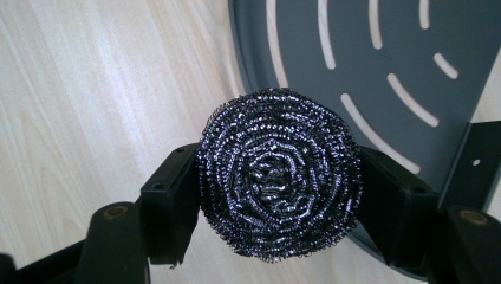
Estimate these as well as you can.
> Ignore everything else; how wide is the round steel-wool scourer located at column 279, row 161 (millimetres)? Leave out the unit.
53
